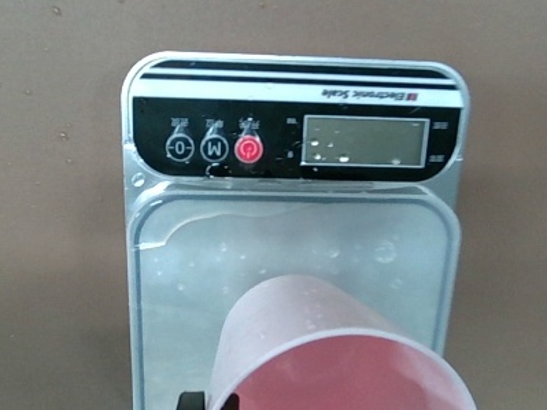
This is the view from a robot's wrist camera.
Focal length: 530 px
Length of the straight line joining the spot at <269, 233> and the spot at <509, 237>, in cm?
Answer: 13.0
The spot at <269, 233> is how far from the camera, in cm?
Answer: 22.1
Checking: how far is the spot at <521, 391> from the spot at <272, 307>, in cm?
Answer: 19.5
Please report the distance between the lens and the spot at <272, 307>. [cm]
Answer: 17.9
Between the spot at <283, 95> and the spot at <62, 373>, what's closest to the camera?
Answer: spot at <283, 95>
Which one is more in the foreground, the spot at <521, 391> or the spot at <85, 22>?
Answer: spot at <85, 22>
